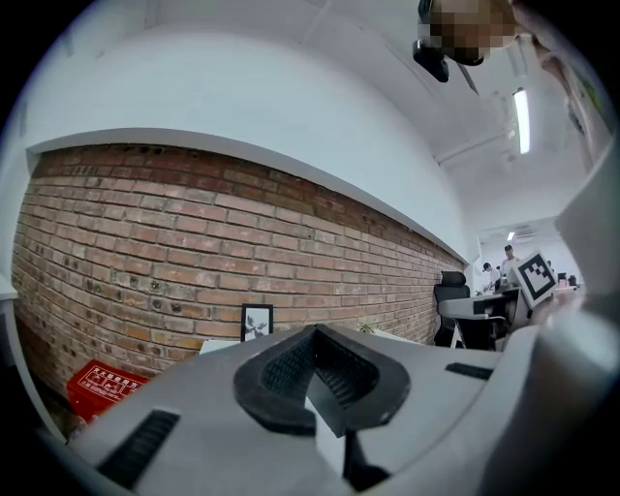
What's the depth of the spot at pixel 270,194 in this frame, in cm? 57.2 centimeters.
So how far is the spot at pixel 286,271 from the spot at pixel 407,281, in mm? 912 millimeters.
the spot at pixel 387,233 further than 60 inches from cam No.
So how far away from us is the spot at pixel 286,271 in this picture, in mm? 565 millimeters.
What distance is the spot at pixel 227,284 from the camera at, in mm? 461 millimeters.
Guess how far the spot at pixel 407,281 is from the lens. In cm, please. 96.0 centimeters.
